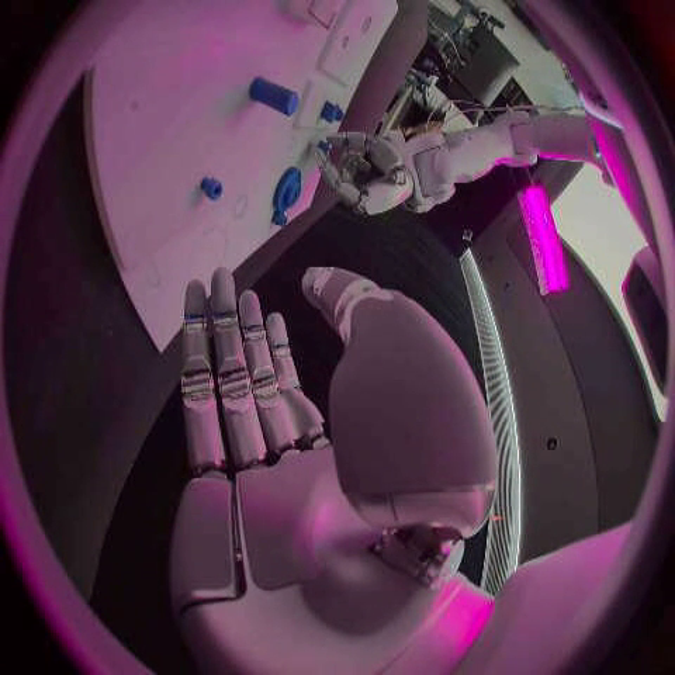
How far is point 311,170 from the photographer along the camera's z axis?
311mm

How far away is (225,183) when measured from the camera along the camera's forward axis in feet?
0.464

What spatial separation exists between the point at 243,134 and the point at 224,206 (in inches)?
2.42

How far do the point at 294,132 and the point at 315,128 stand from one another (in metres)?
0.061

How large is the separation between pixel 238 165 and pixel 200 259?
8.7 centimetres

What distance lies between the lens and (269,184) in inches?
8.45

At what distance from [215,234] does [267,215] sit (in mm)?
114

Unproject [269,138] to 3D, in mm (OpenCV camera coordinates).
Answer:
(-69, -172, 157)

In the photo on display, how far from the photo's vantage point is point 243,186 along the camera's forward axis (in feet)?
0.559

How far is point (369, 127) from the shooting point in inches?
17.24

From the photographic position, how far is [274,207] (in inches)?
10.17

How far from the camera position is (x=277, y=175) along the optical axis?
219 mm

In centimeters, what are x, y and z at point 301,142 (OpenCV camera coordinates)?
(-4.6, -22.4, 21.8)

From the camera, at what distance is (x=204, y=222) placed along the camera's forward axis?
144 millimetres

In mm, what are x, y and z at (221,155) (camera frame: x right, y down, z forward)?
(-94, -122, 116)

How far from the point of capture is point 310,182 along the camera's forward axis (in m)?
0.341
